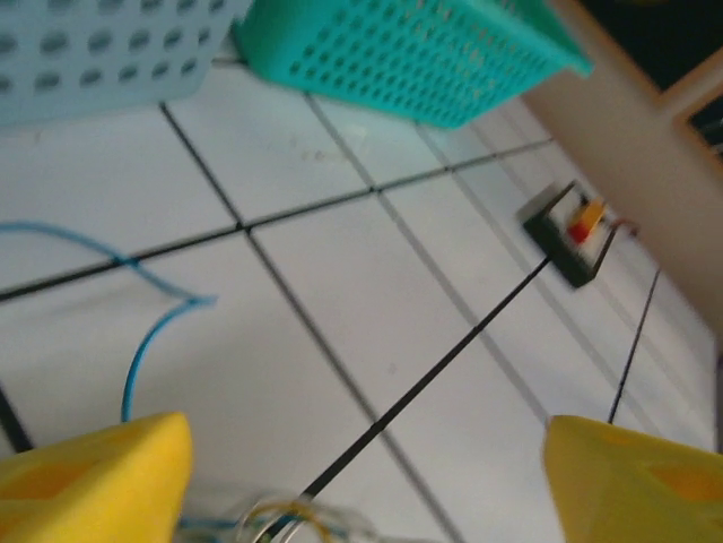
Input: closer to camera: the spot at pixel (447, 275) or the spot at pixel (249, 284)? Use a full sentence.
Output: Looking at the spot at pixel (447, 275) and the spot at pixel (249, 284), the camera sits closer to the spot at pixel (249, 284).
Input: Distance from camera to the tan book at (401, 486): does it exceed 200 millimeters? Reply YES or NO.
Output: I'd need a view that shows the tan book, and this one doesn't.
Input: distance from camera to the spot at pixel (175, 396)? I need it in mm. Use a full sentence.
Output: In this image, the depth of the spot at pixel (175, 396) is roughly 140 millimeters.
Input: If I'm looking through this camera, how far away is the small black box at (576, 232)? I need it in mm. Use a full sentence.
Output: The small black box at (576, 232) appears at a camera distance of 364 millimeters.
